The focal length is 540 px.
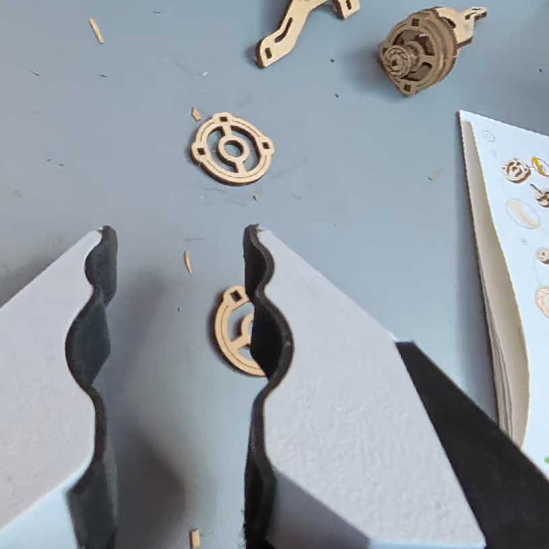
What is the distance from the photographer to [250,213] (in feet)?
0.636

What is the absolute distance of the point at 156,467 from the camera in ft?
0.483

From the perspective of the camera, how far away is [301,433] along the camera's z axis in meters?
0.078

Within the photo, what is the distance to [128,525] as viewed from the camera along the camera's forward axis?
13.8 centimetres

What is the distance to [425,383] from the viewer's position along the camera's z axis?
9.0cm

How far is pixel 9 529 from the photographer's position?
0.196 ft

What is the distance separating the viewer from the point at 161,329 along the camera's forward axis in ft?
0.537

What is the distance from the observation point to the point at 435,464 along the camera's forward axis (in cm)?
7.7
